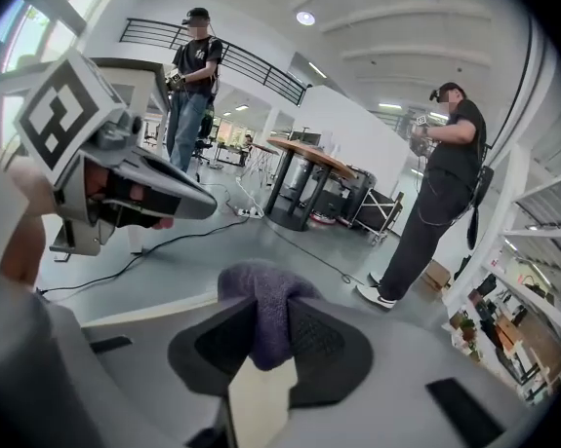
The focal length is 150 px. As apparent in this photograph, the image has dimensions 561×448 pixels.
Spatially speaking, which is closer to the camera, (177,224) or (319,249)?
(177,224)

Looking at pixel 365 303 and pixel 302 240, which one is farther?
pixel 302 240

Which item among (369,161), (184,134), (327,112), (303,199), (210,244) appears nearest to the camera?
(210,244)

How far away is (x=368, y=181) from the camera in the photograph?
226.7 centimetres

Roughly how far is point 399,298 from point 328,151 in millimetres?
3576

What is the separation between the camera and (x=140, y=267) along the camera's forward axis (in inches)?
18.31

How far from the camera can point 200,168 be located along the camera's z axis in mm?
2517

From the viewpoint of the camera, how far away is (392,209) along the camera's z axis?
76.12 inches

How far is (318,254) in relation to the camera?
124.1 centimetres

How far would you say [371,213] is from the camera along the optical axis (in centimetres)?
217.9

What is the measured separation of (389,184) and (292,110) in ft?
13.97

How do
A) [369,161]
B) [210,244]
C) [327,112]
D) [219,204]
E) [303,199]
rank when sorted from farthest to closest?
1. [327,112]
2. [369,161]
3. [303,199]
4. [219,204]
5. [210,244]

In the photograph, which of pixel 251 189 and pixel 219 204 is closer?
pixel 219 204

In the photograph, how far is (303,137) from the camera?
152.31 inches

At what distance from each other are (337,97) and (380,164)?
2515 millimetres

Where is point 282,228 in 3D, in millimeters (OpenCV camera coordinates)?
(20, 43, 1439)

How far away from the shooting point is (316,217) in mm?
2106

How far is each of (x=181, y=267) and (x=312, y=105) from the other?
5.62m

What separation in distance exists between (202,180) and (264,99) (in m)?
4.23

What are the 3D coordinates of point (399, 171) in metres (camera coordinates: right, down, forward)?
(2.406, -1.039, 2.446)

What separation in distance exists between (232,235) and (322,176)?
0.99 metres

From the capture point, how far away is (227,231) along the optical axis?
1.01 meters

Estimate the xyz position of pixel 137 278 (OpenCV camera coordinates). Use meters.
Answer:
(-0.578, 0.223, 0.421)
